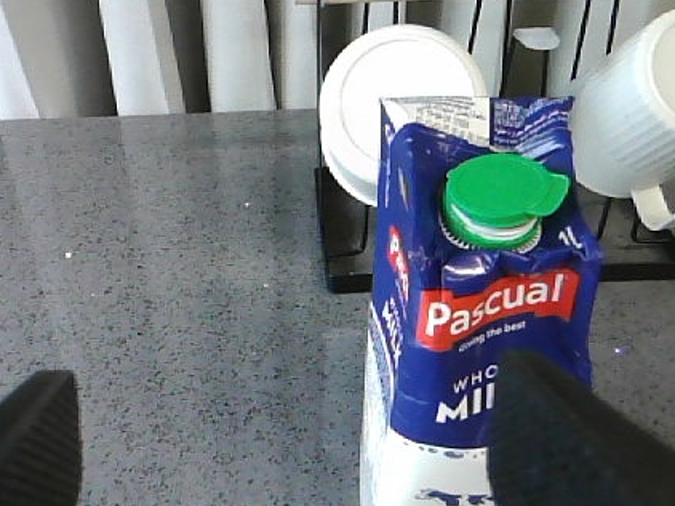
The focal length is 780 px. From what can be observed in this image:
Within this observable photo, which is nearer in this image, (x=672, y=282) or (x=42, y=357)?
(x=42, y=357)

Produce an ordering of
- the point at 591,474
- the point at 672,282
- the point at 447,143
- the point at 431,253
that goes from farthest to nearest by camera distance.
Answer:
the point at 672,282 > the point at 447,143 > the point at 431,253 > the point at 591,474

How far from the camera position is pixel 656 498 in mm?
76

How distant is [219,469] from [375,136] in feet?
0.59

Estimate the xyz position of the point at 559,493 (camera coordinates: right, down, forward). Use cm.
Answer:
(2.5, 2.7, 9.2)

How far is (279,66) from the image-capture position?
65.3 cm

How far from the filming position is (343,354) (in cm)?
44.6

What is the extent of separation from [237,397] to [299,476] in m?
0.06

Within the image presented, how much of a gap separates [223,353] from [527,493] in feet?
1.17

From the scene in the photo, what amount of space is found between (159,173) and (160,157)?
0.078ft

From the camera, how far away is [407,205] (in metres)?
0.24

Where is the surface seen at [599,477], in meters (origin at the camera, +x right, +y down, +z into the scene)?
(0.027, 0.023, 0.083)

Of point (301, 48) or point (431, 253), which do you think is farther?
point (301, 48)

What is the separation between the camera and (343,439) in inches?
15.72

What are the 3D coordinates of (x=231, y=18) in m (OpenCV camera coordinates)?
(-0.085, -0.188, 0.617)

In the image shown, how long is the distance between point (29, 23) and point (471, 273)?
517 millimetres

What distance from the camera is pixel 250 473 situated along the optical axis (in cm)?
38.4

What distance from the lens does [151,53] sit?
25.05 inches

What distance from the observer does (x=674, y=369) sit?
17.31 inches

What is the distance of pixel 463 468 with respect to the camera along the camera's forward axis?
270 millimetres

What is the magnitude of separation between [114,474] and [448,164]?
0.24 m

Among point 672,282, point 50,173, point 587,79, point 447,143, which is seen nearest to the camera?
point 447,143

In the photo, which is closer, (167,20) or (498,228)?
(498,228)
